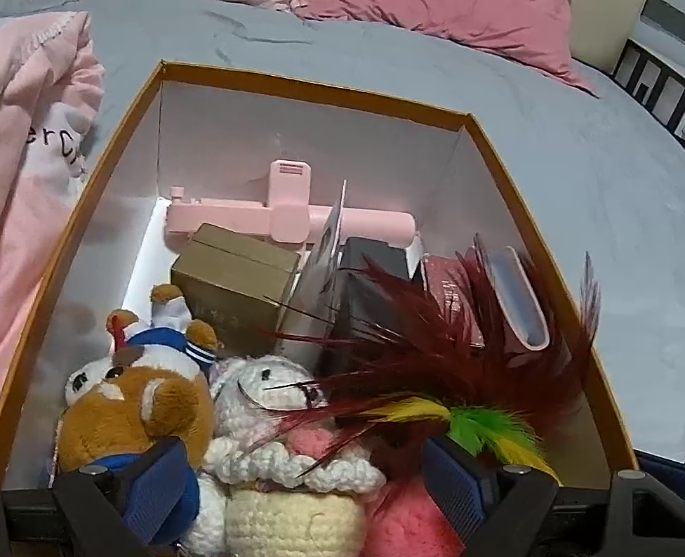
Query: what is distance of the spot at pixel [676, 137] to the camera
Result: 1161 mm
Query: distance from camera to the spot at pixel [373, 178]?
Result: 387 mm
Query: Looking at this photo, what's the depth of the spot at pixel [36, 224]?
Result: 284 mm
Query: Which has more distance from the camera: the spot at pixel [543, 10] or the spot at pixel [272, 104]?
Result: the spot at pixel [543, 10]
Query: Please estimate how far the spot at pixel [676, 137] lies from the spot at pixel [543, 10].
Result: 482 mm
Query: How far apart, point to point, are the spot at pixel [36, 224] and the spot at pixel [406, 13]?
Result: 965 mm
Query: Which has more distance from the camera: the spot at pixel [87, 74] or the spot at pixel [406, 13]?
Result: the spot at pixel [406, 13]
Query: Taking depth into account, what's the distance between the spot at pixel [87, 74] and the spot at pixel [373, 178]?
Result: 267 mm
